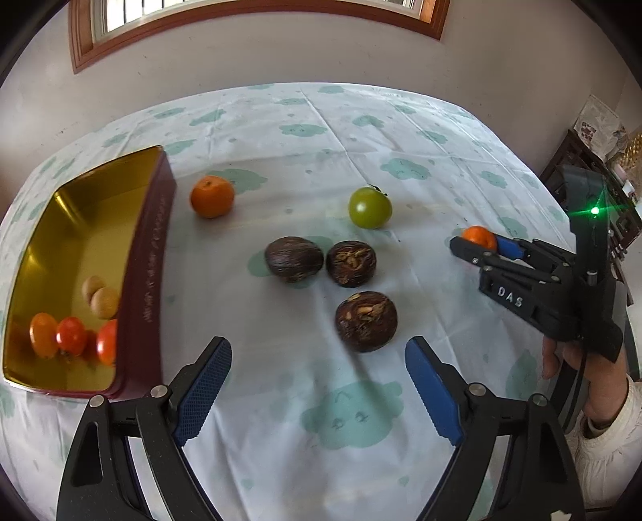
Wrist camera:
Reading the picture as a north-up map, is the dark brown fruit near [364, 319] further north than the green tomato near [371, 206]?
no

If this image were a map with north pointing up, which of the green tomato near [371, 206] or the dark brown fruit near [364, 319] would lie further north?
the green tomato

